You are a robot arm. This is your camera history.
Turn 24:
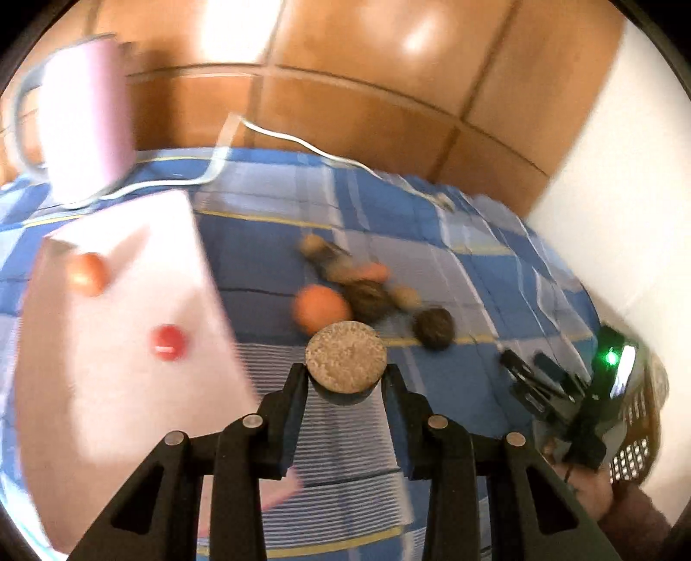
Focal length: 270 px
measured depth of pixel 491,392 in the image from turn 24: 22 centimeters.
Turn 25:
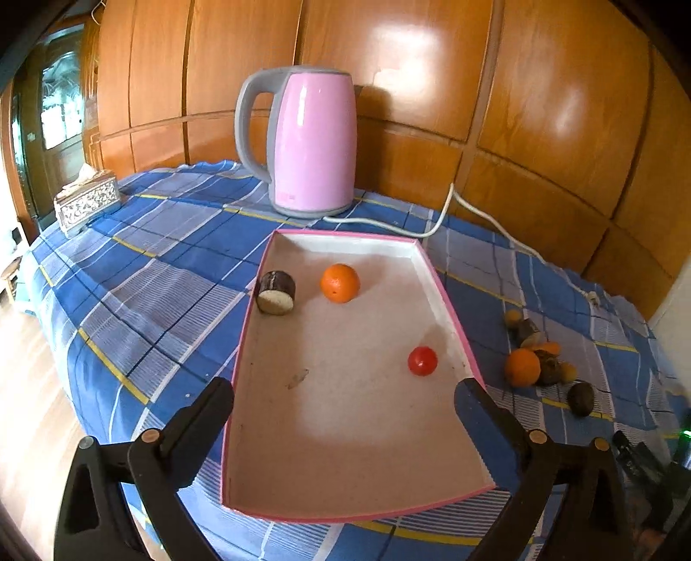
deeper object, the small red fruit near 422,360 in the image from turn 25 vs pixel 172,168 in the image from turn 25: Pixel 172,168 in the image from turn 25.
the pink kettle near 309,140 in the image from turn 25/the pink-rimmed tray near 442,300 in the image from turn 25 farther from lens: The pink kettle.
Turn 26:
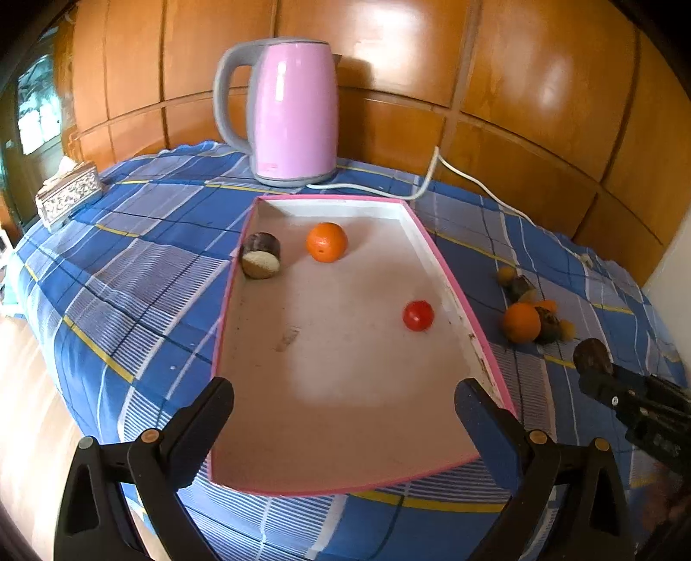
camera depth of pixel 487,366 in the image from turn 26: 17 centimeters.
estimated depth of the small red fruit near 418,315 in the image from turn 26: 20 centimeters.
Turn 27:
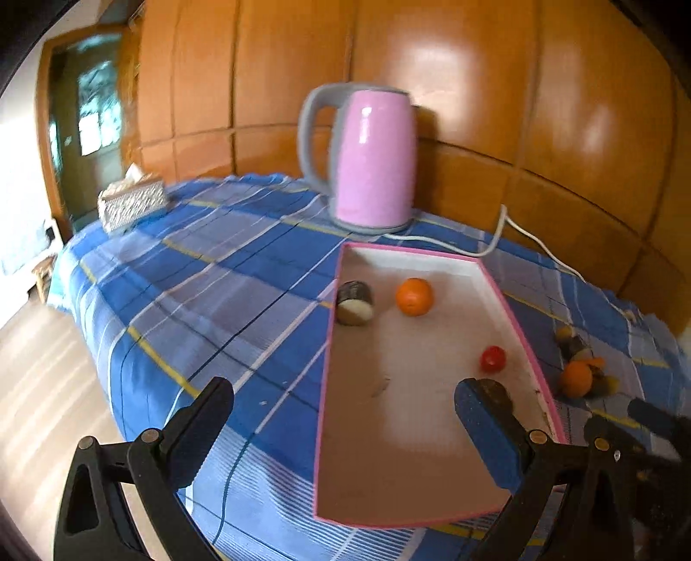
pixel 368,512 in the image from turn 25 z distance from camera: 13 centimeters.
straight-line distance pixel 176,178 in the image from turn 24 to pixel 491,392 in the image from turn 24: 46 centimeters.
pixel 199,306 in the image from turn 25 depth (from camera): 25 centimeters.
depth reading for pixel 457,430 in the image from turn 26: 16 centimeters.
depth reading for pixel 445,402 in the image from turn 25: 20 centimeters.
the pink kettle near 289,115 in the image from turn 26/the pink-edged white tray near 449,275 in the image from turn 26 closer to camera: The pink-edged white tray.
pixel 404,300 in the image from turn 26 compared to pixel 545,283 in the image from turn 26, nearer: Pixel 404,300 in the image from turn 26.
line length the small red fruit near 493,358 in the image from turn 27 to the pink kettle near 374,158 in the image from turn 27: 30 centimeters.
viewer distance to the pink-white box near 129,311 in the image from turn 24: 16 centimeters.
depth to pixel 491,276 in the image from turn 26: 29 centimeters.
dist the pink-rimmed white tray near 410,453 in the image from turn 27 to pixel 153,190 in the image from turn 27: 64 centimeters.
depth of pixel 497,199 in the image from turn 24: 57 centimeters.
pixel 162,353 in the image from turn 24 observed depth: 14 centimeters.
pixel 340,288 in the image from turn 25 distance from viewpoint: 25 centimeters.
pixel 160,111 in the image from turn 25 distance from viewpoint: 52 centimeters.
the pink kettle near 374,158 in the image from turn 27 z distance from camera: 34 centimeters.
